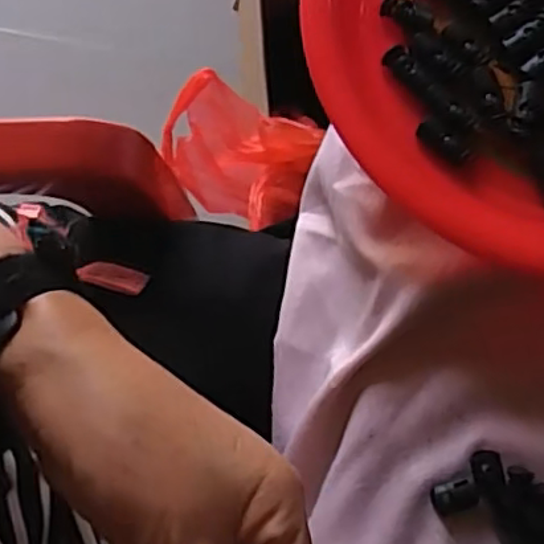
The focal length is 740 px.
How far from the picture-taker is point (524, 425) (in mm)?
342

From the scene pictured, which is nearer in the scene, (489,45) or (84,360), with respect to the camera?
(84,360)

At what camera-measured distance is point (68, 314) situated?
0.26 m

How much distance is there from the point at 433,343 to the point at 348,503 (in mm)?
82

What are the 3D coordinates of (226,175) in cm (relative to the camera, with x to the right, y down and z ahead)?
(-4.0, -8.9, 67.7)

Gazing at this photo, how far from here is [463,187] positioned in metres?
0.34

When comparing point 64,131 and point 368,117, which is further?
point 64,131

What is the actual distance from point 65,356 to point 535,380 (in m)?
0.22

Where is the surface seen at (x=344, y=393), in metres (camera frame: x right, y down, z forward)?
(0.034, 0.056, 0.347)

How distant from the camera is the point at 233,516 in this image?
24.2 centimetres

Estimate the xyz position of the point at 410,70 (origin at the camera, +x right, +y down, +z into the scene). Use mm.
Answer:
(67, -97, 351)

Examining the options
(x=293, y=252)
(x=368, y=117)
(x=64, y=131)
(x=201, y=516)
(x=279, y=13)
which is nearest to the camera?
(x=201, y=516)

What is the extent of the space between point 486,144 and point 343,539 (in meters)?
0.19

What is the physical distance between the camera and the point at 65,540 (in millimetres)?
345

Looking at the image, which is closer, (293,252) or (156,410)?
(156,410)

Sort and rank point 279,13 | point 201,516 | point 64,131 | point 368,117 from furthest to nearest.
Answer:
1. point 279,13
2. point 64,131
3. point 368,117
4. point 201,516

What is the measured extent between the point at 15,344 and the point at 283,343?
0.598 ft

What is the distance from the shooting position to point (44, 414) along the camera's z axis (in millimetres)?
244

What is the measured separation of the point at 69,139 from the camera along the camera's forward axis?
1.255ft

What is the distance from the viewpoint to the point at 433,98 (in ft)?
1.14

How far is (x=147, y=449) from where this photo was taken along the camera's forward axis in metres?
0.24

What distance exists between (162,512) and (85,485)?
0.03 metres

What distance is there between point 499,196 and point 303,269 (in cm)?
12.5
